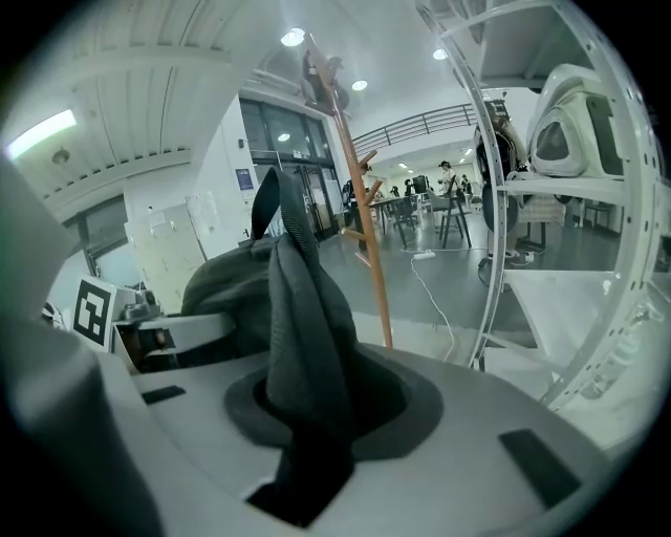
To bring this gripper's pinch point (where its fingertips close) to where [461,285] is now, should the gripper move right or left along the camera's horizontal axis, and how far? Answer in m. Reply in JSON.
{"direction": "right", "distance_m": 0.990}

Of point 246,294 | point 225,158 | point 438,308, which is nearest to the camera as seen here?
point 246,294

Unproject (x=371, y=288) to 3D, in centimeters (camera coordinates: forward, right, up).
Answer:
(141.6, 34.5, -21.1)

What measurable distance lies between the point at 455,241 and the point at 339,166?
4968mm

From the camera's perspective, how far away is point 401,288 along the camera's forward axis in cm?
126.4

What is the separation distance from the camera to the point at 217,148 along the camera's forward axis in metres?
2.136

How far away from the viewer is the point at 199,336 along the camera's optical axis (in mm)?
116

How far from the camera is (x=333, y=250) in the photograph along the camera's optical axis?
3264mm

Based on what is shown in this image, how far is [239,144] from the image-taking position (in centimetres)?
244.3

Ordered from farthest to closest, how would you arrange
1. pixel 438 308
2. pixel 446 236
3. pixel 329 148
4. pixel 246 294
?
pixel 329 148 → pixel 446 236 → pixel 438 308 → pixel 246 294

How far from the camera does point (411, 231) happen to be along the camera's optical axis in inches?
118.39

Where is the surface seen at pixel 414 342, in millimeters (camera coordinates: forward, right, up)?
(748, 434, -412)

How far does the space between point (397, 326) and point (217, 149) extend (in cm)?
382.8

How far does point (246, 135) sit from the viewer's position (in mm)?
2845

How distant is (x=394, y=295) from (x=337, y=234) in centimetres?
402.8

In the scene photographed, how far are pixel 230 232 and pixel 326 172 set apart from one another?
161.00 inches

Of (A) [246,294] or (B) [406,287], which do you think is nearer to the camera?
(A) [246,294]

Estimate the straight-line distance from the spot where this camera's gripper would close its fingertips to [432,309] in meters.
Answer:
1.065

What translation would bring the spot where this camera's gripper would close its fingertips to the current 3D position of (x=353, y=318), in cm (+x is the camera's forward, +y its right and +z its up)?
(99.9, 15.0, -32.7)

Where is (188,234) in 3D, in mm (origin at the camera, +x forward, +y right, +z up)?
(1677, -1989, 430)

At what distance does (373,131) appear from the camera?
15.236 feet

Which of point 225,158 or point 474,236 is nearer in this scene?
point 474,236

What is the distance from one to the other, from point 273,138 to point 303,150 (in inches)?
42.22

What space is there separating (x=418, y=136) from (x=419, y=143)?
0.223 m

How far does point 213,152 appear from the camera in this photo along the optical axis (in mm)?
2093

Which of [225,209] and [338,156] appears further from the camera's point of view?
[338,156]

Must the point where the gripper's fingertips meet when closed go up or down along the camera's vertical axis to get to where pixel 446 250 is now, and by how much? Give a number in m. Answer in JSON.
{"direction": "up", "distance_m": 0.246}
